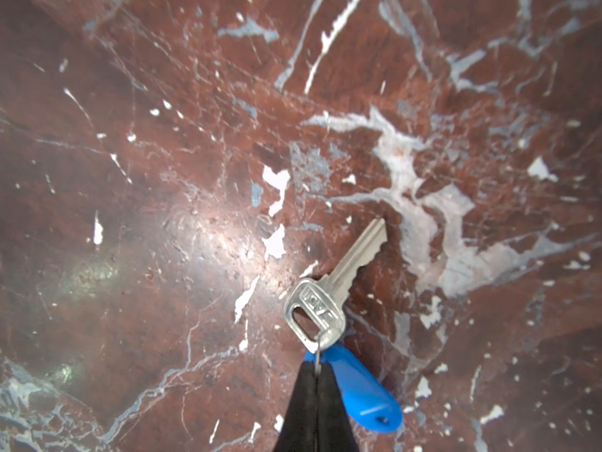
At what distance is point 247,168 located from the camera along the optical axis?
10.0 cm

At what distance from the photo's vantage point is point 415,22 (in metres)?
0.079

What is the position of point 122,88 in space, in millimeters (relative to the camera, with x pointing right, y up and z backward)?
(-70, 51, -104)

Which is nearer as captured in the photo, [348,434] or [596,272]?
[348,434]

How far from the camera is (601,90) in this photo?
72 millimetres

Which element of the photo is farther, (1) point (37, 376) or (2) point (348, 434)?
(1) point (37, 376)

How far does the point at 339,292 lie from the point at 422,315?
0.110 feet

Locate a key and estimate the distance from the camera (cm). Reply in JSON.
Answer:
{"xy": [345, 266], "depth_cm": 9.5}

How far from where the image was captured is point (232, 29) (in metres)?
0.091

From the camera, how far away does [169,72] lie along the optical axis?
3.90 inches

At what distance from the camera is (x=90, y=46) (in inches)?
4.08

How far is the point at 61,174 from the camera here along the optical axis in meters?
0.118

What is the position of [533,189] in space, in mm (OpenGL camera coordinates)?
(78, 11, -81)

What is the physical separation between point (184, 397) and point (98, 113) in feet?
0.416

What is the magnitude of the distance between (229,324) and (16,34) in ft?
0.464

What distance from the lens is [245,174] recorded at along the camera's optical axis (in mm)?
100

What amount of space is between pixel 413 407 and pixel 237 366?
0.079m
